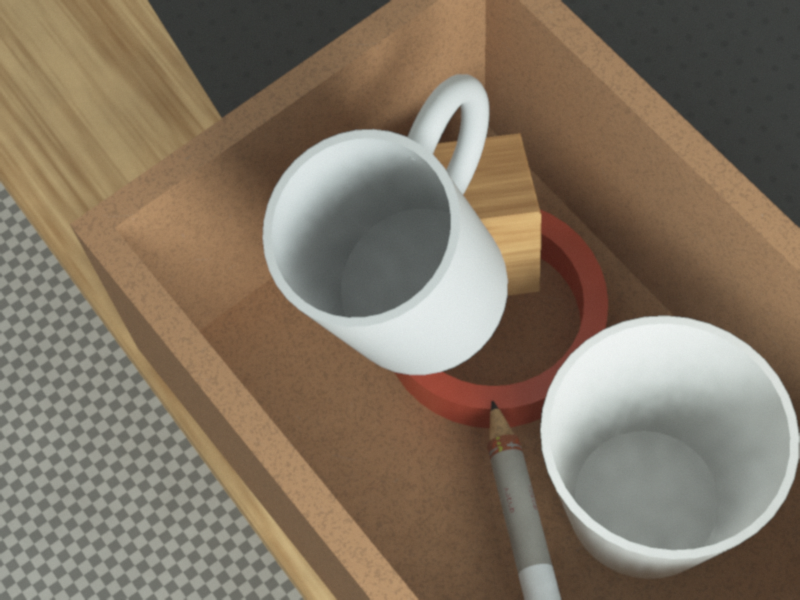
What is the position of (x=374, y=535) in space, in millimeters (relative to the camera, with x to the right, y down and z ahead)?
(-10, 96, 617)

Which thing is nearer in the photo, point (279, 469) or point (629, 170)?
point (279, 469)

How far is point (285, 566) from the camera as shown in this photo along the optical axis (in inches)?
24.36

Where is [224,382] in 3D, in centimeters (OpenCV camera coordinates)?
(-6.1, 2.9, 52.2)

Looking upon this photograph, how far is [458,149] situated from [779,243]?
0.12 m

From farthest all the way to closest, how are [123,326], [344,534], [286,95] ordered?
[123,326], [286,95], [344,534]

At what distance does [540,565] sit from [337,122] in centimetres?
19.1

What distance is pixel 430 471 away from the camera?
627 millimetres

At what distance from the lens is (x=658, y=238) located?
0.61 meters

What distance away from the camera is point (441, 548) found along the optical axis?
0.61 metres

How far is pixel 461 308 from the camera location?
517mm

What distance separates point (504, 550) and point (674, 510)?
0.232 ft

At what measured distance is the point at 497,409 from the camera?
0.61m

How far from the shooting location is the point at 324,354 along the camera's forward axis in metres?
0.65

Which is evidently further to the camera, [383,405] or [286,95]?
[383,405]

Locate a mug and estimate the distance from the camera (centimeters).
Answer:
(392, 239), 57.9 centimeters

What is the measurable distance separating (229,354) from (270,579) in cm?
75.6

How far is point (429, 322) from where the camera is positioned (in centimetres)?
50.4
